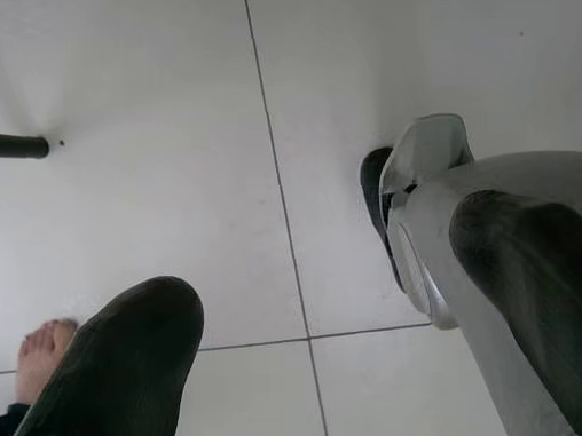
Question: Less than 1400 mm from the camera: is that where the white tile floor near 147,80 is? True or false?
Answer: true

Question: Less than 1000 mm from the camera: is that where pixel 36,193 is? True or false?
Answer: true

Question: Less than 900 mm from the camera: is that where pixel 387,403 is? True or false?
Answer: true

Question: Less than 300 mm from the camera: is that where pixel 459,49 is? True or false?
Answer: false

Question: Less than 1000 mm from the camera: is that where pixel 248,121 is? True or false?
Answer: true

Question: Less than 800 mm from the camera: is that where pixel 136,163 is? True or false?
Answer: true

